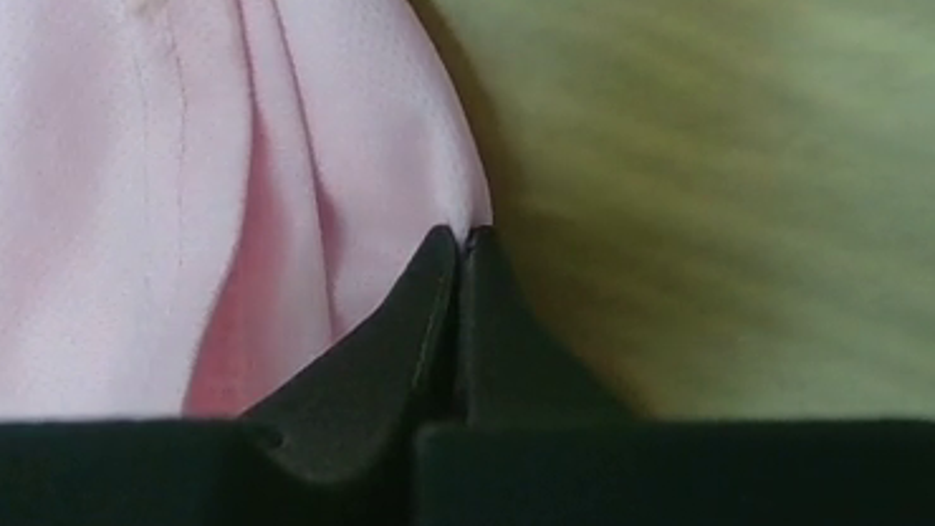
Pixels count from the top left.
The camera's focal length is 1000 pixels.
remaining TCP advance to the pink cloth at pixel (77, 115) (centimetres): 1.7
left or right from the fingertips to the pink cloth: left
